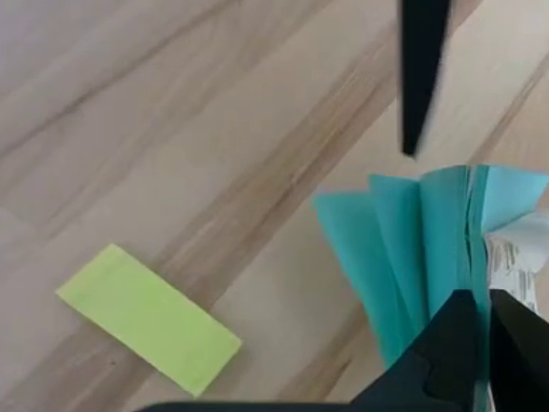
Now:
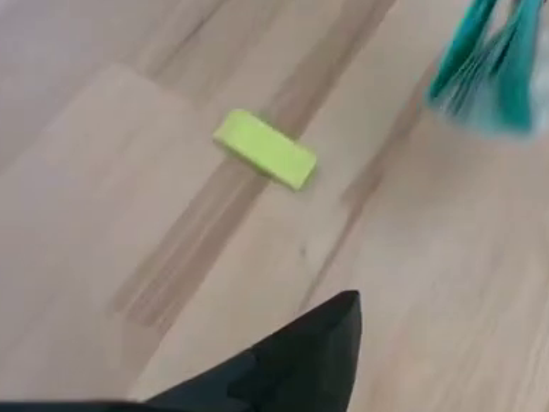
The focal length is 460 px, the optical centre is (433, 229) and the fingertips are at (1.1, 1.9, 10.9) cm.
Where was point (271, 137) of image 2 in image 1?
[166, 301]
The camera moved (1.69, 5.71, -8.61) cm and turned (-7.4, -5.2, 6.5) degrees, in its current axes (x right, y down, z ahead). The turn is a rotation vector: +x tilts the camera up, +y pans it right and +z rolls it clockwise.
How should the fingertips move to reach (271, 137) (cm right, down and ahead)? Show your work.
Match in image 1: (166, 301)
Lens distortion: small
Corrected for the turn = (166, 301) rotated by (7.4, 5.2, -6.5) degrees = (228, 265)
Shift in y = 265 - 137 = 128 px
Pixels from centre = 265 - 229 = 36 px
Depth = (focal length * move down - pixels from centre * move ahead) / shift = (460 * 5.71 - 36 * (-8.61)) / 128 = (2626.6 - (-309.96)) / 128 = 2936.56 / 128 = 22.9 cm
Right of the camera = (x - centre x) * depth / focal length = (271 - 433) * 22.9 / 460 = -8.1 cm
Down from the camera = (y - centre y) * depth / focal length = (137 - 229) * 22.9 / 460 = -4.6 cm
Offset = (right, down, depth) - fingertips = (-8.1, -4.6, 22.9) - (1.1, 1.9, 10.9) = (-9.2, -6.5, 12.0) cm
Would the fingertips close on that exact spot? no
